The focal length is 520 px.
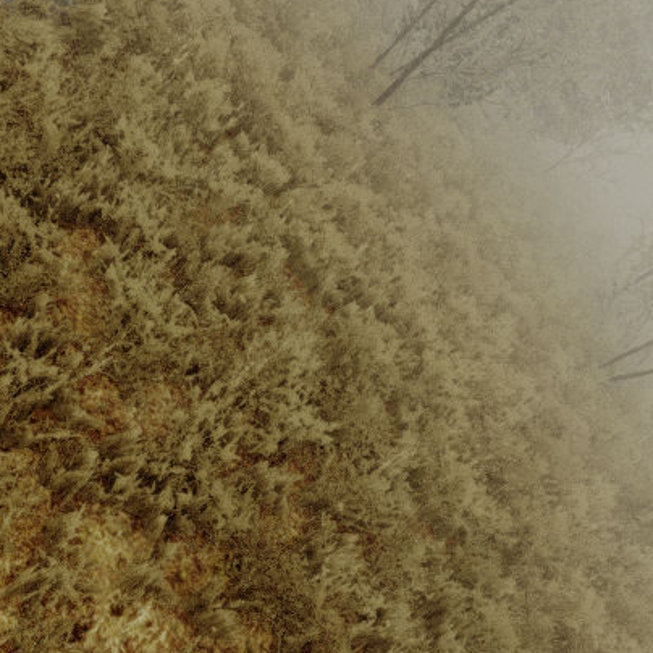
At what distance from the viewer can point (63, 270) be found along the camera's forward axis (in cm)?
330

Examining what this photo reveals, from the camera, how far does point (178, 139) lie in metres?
4.93

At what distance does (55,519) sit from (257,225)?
3175 millimetres

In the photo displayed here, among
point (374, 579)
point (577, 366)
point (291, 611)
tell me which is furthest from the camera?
point (577, 366)

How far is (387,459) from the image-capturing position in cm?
433

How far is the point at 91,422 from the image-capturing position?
306 cm

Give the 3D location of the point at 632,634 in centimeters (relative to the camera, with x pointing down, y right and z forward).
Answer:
(346, 346, 573)

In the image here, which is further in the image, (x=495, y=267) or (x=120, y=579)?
(x=495, y=267)

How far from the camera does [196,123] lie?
5.39 metres

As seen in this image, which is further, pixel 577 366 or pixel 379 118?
pixel 577 366

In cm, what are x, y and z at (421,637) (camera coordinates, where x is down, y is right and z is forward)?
(213, 66, 357)

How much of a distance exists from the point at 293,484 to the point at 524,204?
1404 cm

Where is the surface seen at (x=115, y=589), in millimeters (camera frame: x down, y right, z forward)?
(1386, -1106, 2852)

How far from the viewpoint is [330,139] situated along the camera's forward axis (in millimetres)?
7076

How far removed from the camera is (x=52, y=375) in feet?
9.61

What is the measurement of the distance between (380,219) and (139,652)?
5.51 m

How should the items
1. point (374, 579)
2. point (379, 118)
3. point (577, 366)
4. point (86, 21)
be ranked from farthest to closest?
1. point (577, 366)
2. point (379, 118)
3. point (86, 21)
4. point (374, 579)

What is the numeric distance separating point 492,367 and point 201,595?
469cm

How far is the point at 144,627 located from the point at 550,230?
1678 centimetres

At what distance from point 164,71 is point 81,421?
389cm

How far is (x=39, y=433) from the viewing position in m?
3.00

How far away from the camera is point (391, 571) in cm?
374

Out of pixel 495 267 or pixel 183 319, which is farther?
pixel 495 267
